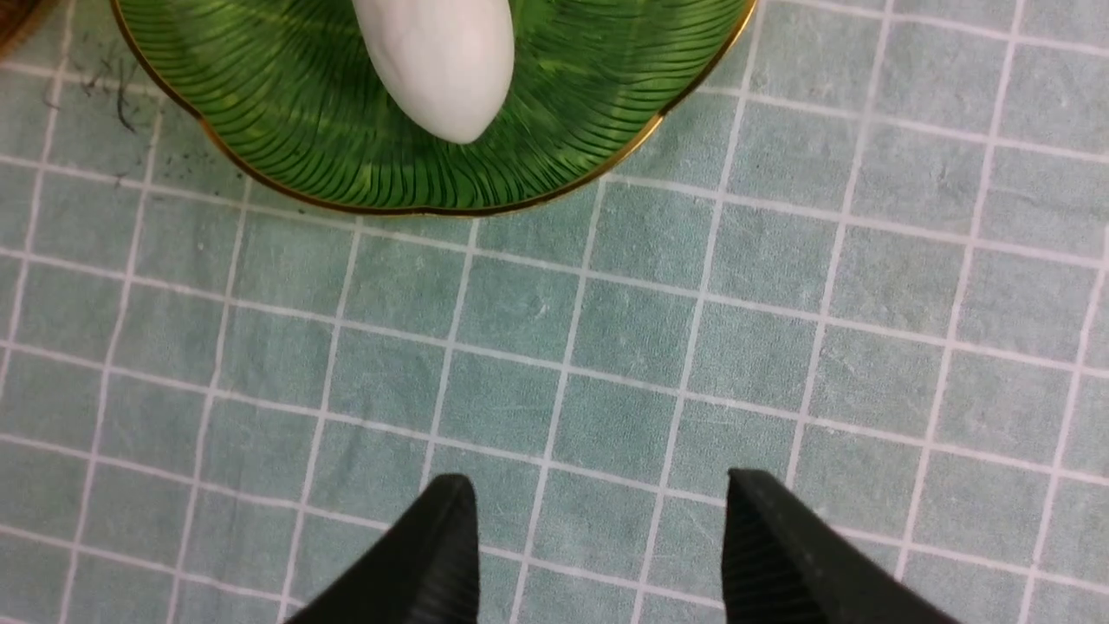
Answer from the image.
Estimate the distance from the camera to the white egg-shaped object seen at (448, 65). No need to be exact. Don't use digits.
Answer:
twenty-eight centimetres
